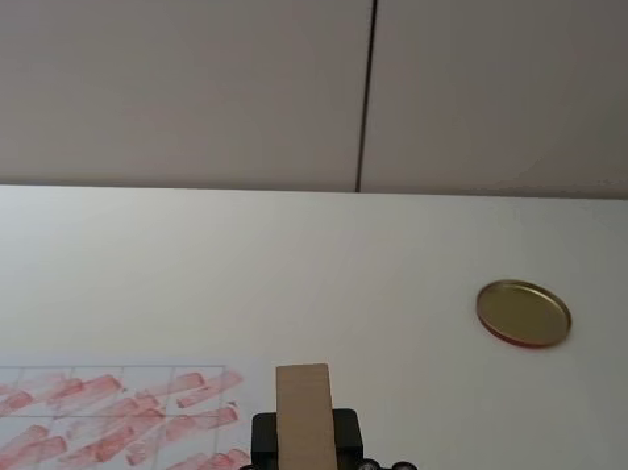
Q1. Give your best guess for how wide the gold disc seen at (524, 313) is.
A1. 6.8 cm.

